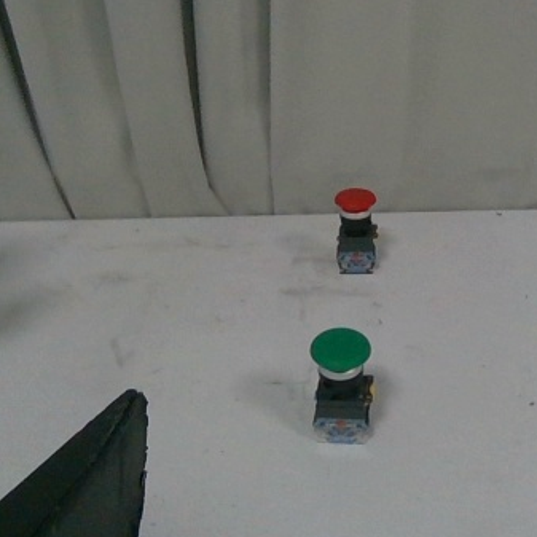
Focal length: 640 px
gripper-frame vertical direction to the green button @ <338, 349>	down
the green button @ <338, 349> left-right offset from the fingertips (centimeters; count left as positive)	+0.4
